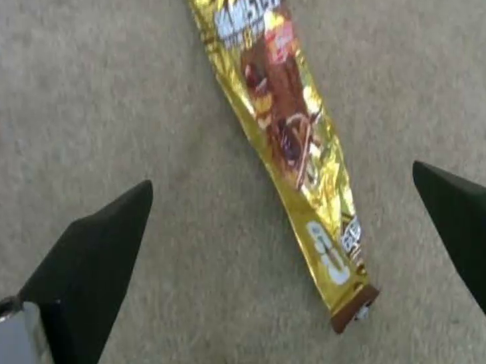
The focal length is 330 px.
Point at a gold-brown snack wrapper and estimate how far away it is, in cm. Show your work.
Location: (241, 12)
Edges: (258, 152), (332, 123)
Span in pixels = √((332 - 258)² + (152 - 123)²) = 79 px
Real span ≈ 5.6 cm
Distance from the camera = focal length × real span / span in pixels = 330 × 5.6 / 79 = 23.4 cm
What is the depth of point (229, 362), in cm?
18.8
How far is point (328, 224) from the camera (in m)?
0.208
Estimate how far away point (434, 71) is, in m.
0.289
